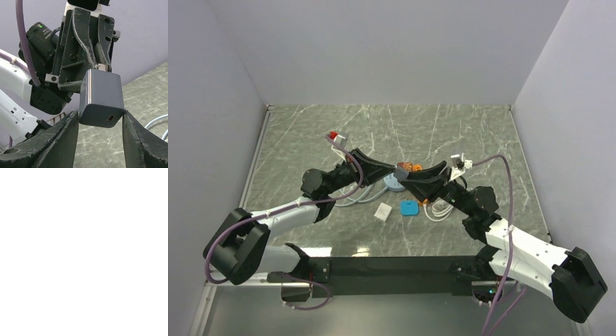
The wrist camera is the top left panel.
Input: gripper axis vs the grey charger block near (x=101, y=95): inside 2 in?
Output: yes
